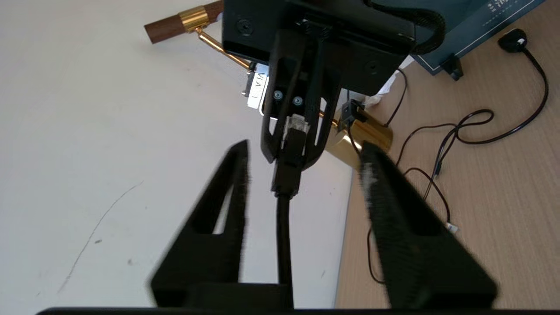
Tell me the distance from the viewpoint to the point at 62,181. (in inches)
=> 15.1 inches
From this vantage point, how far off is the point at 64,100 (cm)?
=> 43.7 centimetres
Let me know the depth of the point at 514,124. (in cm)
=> 38.7 centimetres
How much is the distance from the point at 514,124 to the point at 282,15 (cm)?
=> 39.0 centimetres
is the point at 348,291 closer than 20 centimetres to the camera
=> No
